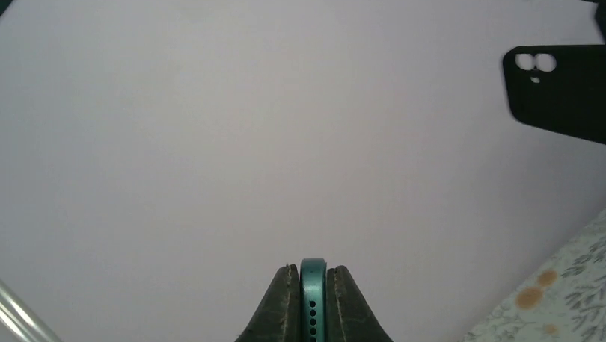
Operator: Quick one: depth of the surface at (407, 217)?
Robot: 51.2 centimetres, roughly.
Operator: Which is the more distant of the surface at (322, 308) and the surface at (383, 164)?
Robot: My answer is the surface at (383, 164).
Operator: How much distance separates the camera from the surface at (22, 30)?
Robot: 52.4 centimetres from the camera.
Operator: How far from the camera would you say the surface at (438, 305) is?
Robot: Roughly 52.1 centimetres from the viewpoint.
Operator: In this picture, how far from the camera is the surface at (182, 204)?
Robot: I'd say 53.4 centimetres.
Operator: Please give distance of the surface at (22, 30) from the surface at (322, 308).
Robot: I get 69.2 centimetres.
